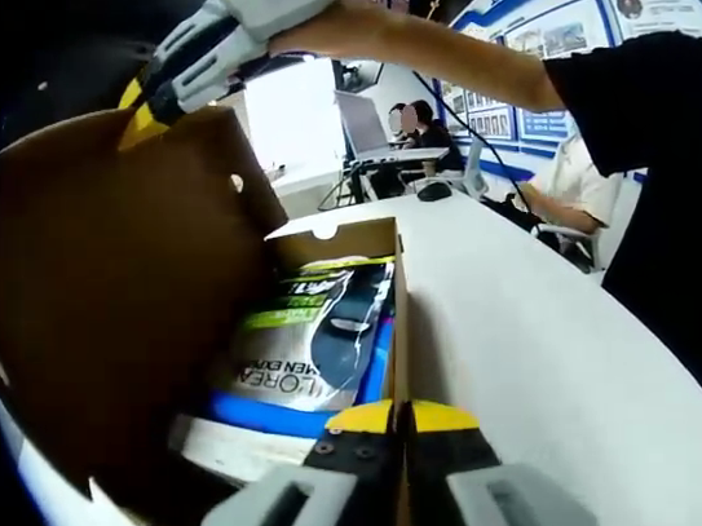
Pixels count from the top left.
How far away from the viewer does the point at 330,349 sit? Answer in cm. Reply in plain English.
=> The depth of the point at 330,349 is 15.7 centimetres.
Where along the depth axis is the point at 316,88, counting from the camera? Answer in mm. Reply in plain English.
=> The point at 316,88 sits 3619 millimetres from the camera.
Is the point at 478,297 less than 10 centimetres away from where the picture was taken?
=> Nope
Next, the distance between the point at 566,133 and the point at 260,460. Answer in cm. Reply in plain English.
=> The point at 260,460 lies at a distance from the point at 566,133 of about 208.9 centimetres.
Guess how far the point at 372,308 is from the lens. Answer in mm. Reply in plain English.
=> The depth of the point at 372,308 is 187 millimetres.
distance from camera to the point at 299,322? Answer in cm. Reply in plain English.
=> From the viewpoint of this photo, the point at 299,322 is 18.7 centimetres away.
